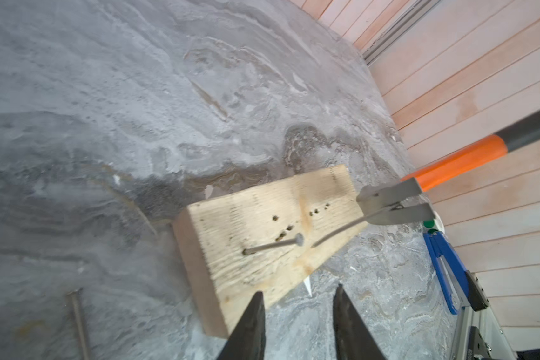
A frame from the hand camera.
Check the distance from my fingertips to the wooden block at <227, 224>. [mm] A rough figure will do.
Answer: About 72 mm.
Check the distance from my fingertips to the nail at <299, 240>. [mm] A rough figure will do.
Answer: About 46 mm.
